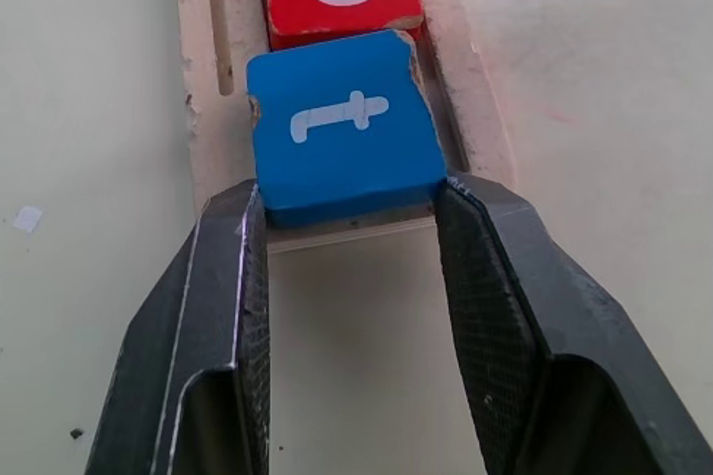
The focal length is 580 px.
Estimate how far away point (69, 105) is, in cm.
12.9
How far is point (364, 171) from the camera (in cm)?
9.4
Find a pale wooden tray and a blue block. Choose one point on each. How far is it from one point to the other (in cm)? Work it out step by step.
Pale wooden tray: pixel (224, 34), depth ≈ 12.6 cm
Blue block: pixel (347, 145), depth ≈ 9.7 cm
Difference in the image plane ≈ 3.5 cm
Depth difference = 12.6 - 9.7 = 2.9 cm
Straight-line distance = √(difference in the image plane² + depth difference²) = √(3.5² + 2.9²) = 4.5 cm
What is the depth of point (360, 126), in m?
0.098
